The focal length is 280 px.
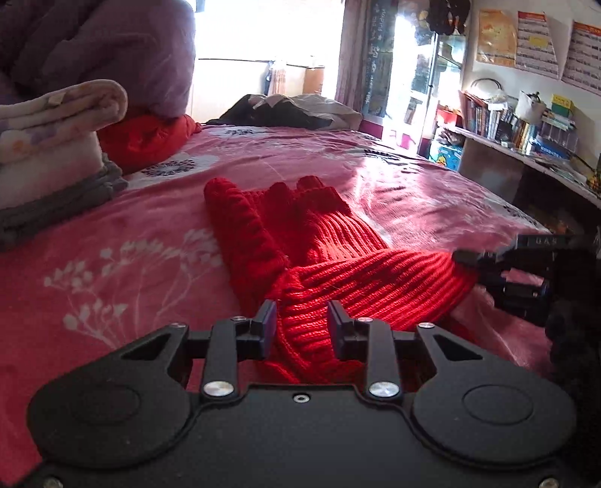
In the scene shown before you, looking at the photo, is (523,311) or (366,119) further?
(366,119)

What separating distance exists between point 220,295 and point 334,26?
2575mm

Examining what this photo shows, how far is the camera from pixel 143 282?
9.21 inches

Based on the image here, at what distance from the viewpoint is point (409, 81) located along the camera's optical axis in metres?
1.757

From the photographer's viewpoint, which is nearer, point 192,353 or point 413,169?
point 192,353

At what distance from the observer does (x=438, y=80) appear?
157.7cm

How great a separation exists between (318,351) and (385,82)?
7.700 feet

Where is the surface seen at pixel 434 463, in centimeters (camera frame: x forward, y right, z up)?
(3.7, 2.6, -4.3)

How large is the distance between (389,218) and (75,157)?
470mm

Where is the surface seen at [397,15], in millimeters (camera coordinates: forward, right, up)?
(1620, 779, 1847)

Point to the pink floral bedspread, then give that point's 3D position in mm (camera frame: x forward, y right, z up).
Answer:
[113,263], at (245, -198, -22)

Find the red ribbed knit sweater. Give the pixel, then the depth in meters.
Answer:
(331, 270), 0.222 meters

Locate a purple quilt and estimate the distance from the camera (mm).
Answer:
(113, 49), 353 mm

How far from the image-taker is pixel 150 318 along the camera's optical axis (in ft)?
0.657

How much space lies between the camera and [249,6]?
8.168ft

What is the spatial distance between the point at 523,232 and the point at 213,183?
1.982ft

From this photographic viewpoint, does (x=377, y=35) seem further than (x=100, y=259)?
Yes

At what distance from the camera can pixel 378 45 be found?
6.136ft

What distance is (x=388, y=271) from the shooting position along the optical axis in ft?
0.731

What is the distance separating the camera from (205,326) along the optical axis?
0.207 metres
